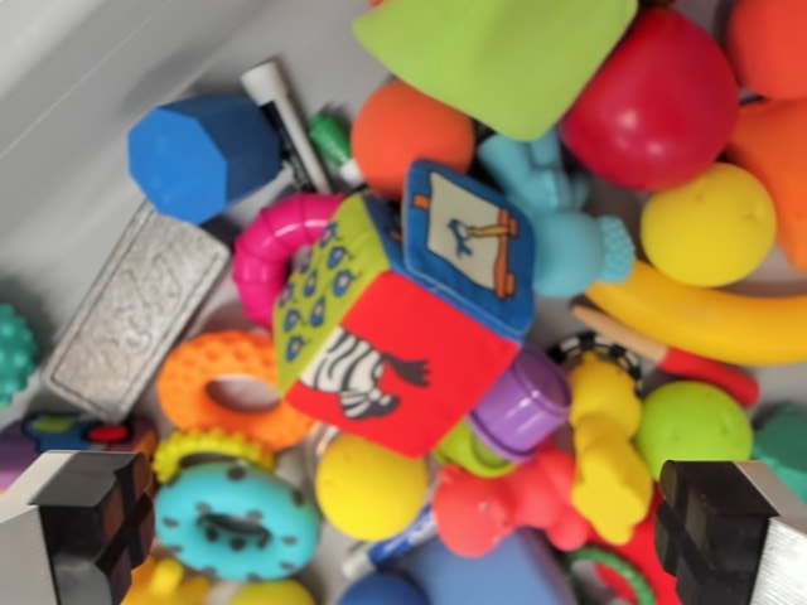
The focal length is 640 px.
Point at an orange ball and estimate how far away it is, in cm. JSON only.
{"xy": [410, 132], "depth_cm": 29.1}
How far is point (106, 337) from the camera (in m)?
0.347
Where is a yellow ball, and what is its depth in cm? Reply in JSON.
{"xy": [370, 485], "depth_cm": 33.3}
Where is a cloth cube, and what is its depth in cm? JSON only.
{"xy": [391, 334], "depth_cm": 25.1}
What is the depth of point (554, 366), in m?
0.354
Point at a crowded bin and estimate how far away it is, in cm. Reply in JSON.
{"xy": [76, 151], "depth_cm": 31.8}
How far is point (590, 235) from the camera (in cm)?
31.5
